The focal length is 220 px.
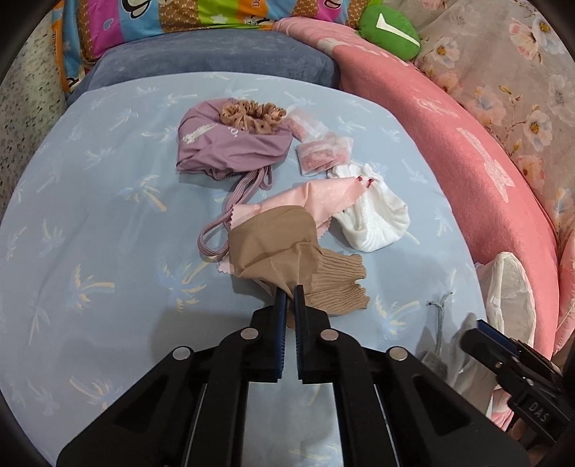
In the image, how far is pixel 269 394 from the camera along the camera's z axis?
0.12 metres

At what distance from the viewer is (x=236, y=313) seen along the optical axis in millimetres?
142

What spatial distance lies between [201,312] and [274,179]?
13.4 centimetres

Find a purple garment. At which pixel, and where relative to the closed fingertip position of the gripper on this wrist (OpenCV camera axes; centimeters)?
[230, 144], offset (-5.0, -10.8, 3.2)

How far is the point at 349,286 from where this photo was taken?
155 millimetres

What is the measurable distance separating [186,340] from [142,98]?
333 millimetres

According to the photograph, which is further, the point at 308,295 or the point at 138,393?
the point at 308,295

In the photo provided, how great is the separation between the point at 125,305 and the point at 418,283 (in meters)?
0.26

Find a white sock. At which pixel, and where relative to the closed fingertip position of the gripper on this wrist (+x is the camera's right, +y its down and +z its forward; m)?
(374,219), offset (0.074, -0.049, 0.060)

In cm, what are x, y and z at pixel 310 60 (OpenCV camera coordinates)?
(5.2, -50.8, 49.6)

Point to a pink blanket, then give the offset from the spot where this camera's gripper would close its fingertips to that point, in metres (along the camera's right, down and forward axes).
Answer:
(467, 162), offset (0.364, -0.186, 0.204)

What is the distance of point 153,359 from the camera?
110 mm

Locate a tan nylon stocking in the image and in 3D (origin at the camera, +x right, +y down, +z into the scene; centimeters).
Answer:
(280,248), at (-0.7, 0.8, 13.7)

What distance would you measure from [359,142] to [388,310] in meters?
0.22

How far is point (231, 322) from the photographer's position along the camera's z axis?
0.14 meters

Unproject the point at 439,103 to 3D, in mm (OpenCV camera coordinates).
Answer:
(447, -398, 473)

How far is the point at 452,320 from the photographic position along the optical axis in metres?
0.18

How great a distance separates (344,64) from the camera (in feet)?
1.66

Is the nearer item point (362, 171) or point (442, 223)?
point (362, 171)

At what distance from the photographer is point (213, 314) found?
13.7cm

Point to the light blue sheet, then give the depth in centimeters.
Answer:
[108, 216], 14.3 centimeters

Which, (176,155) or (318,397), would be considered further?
(176,155)

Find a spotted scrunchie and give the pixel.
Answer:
(252, 115)
